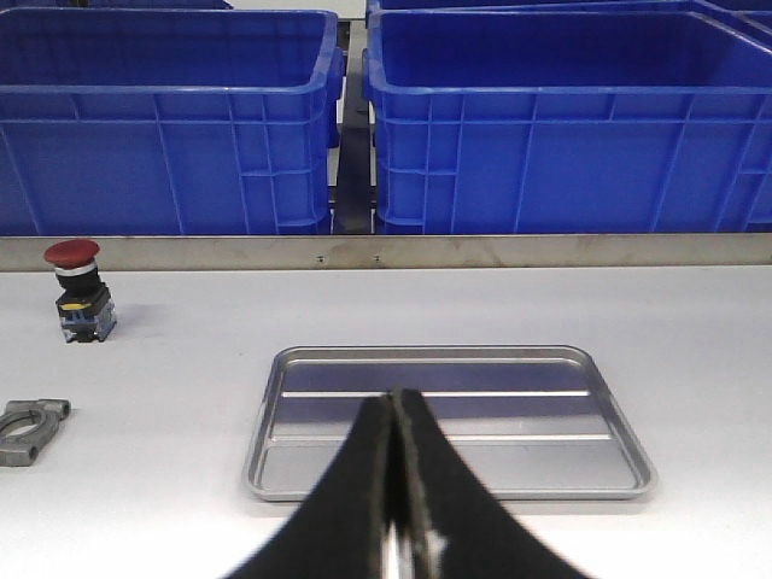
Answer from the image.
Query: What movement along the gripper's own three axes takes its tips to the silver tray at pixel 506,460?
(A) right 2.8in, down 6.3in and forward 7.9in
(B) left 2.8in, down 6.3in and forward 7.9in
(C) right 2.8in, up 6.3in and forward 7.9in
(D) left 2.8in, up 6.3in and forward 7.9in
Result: A
